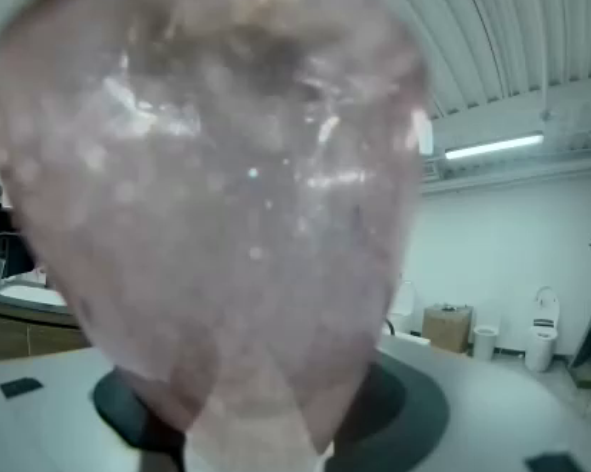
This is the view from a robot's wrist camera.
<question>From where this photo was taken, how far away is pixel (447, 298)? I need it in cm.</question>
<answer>323</answer>
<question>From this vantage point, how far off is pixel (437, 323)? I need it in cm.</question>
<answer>261</answer>
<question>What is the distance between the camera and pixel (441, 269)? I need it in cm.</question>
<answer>338</answer>
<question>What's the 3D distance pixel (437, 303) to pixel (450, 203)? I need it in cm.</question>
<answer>167</answer>
